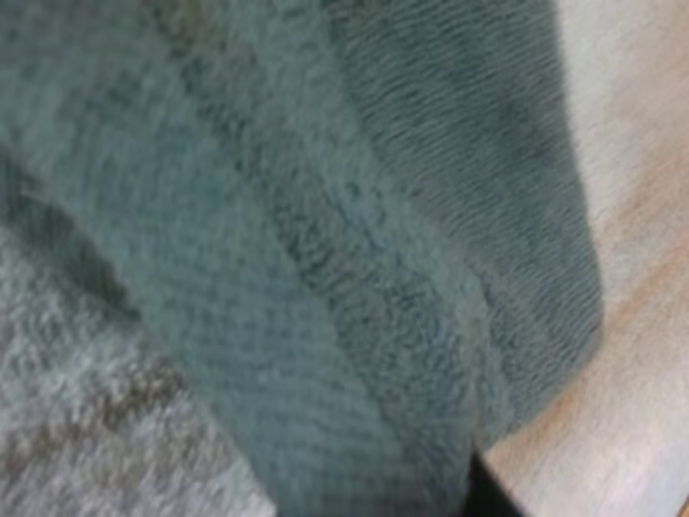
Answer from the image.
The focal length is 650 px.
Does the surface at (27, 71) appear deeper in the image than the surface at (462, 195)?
Nope.
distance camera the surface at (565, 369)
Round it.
About 14 centimetres.
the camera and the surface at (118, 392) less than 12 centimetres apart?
Yep.
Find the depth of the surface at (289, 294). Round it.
About 8 centimetres.
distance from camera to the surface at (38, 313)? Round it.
About 8 centimetres.
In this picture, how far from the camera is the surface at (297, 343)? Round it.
About 8 centimetres.
